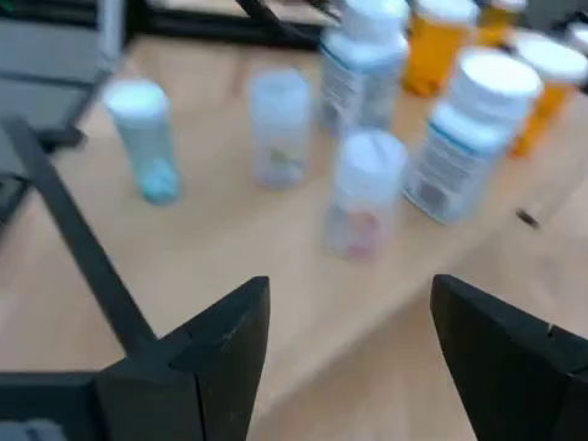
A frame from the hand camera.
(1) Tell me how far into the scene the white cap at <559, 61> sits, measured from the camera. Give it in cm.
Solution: The white cap at <559, 61> sits about 23.4 cm away.
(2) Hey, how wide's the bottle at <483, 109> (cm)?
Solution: I'd put it at 3.8 cm.
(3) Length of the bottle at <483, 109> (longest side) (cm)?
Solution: 8.9 cm end to end.
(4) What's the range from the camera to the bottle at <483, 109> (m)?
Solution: 0.181 m, roughly.
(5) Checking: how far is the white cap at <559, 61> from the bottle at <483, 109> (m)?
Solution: About 0.097 m, straight-line.
